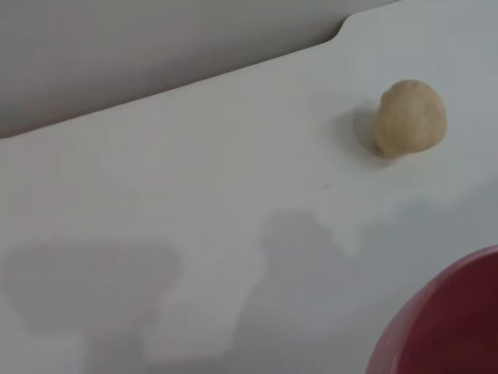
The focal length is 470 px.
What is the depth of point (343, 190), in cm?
37.9
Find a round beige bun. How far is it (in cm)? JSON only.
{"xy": [410, 117], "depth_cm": 37.1}
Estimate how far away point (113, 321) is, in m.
0.290
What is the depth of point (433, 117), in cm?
37.5
